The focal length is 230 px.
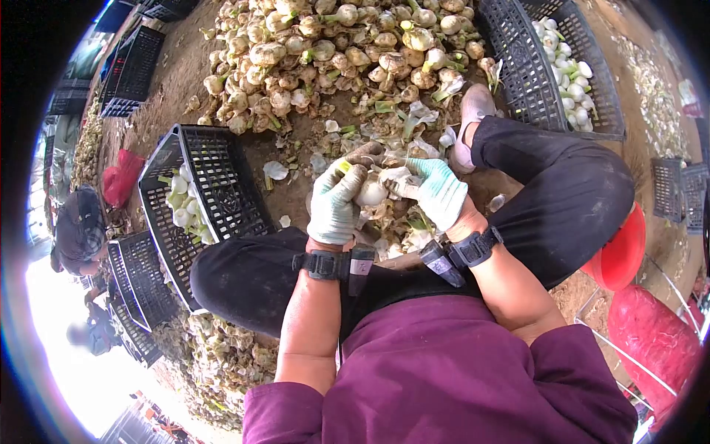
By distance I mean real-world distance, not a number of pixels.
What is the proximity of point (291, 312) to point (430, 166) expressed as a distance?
26.0 cm

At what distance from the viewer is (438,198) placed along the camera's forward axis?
24.6 centimetres

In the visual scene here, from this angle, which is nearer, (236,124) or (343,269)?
(343,269)

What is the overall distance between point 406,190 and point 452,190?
0.054m

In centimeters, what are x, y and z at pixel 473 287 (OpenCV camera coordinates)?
(13.1, 7.9, 28.0)

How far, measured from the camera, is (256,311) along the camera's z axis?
0.285 m

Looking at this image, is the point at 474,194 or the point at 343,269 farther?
the point at 474,194

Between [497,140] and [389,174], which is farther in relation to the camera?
[497,140]

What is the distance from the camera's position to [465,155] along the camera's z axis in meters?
0.472

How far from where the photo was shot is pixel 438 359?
0.608 feet

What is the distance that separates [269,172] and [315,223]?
405mm

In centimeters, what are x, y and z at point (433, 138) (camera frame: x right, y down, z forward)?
(14.5, -22.8, 53.3)

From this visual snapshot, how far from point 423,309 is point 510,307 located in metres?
0.110

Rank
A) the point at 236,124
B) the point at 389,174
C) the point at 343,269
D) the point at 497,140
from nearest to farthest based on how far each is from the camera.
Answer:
the point at 389,174 → the point at 343,269 → the point at 497,140 → the point at 236,124

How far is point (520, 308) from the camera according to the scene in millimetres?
224

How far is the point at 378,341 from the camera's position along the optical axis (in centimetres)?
24.6

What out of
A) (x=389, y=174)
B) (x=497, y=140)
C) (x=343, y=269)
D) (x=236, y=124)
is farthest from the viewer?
(x=236, y=124)

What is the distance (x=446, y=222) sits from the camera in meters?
0.259

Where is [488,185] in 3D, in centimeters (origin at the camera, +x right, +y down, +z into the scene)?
(30.7, -11.7, 56.0)

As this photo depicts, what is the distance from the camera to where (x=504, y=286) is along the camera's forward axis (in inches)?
9.22

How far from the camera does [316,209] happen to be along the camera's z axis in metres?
0.272

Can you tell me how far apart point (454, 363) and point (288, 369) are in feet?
0.634

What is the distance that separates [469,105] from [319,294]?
0.514 metres
